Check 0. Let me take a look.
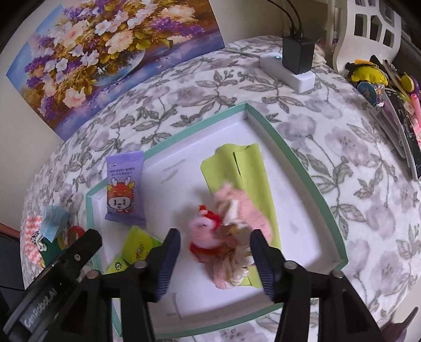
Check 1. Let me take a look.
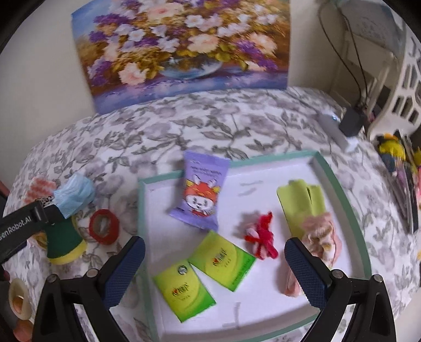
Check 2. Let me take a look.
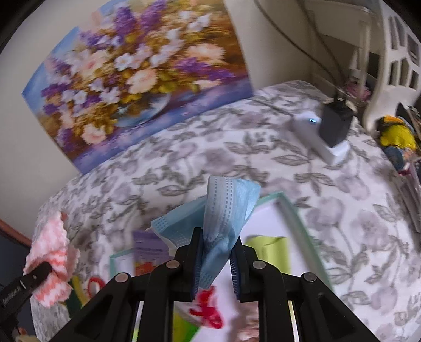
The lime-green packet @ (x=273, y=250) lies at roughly 18.2 centimetres from the camera.
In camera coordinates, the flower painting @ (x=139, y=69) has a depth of 31.4 centimetres.
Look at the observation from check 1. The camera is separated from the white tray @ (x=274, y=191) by 23.8 centimetres.
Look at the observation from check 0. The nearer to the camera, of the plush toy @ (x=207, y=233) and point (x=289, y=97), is the plush toy @ (x=207, y=233).
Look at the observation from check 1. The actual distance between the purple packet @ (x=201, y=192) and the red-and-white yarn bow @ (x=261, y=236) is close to 9.0 centimetres.
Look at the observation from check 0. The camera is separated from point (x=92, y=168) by 29.5 centimetres.
